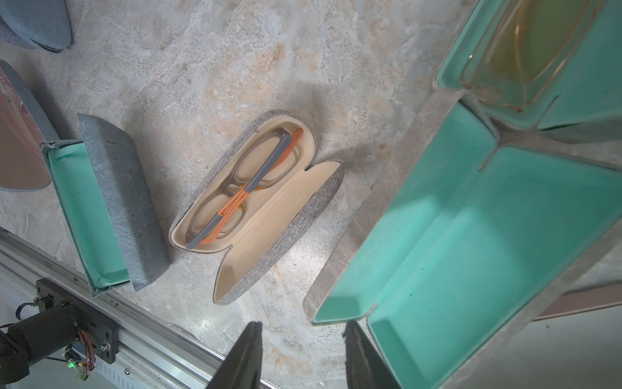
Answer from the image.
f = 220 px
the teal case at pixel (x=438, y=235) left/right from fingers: Right: 101 millimetres
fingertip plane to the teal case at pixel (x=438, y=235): 76 millimetres
